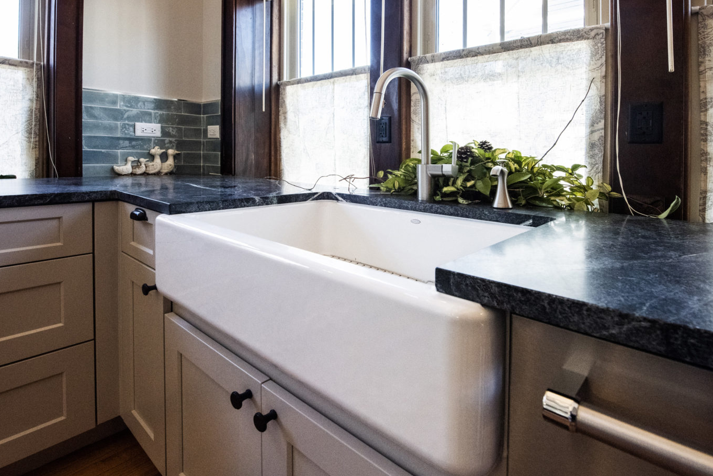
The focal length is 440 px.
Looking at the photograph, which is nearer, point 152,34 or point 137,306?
point 137,306

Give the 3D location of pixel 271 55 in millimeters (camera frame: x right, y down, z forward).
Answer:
(-454, -980, 2360)

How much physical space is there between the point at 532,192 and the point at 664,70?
0.42m

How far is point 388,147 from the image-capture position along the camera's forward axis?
1740 mm

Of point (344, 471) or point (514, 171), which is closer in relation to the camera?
point (344, 471)

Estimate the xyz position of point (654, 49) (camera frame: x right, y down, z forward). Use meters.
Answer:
(0.75, -0.47, 1.09)

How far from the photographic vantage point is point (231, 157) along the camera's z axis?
2369 mm

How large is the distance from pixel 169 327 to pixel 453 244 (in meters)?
0.77

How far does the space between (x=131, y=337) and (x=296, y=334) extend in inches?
41.6

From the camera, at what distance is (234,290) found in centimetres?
78

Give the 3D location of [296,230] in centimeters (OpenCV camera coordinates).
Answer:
(-20, -3, 145)

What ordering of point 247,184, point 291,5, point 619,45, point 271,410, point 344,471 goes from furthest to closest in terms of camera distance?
1. point 291,5
2. point 247,184
3. point 619,45
4. point 271,410
5. point 344,471

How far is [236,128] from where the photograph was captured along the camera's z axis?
7.67 feet

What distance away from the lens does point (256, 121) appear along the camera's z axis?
2371 millimetres

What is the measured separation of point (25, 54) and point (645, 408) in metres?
2.59

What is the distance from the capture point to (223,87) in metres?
2.41

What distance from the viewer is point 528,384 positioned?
457mm

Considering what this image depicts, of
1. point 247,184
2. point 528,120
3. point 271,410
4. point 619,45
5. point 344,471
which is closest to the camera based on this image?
point 344,471

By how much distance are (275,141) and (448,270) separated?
79.6 inches

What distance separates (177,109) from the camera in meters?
2.52

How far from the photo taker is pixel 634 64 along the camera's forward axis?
1120mm

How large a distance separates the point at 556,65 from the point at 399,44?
602 millimetres
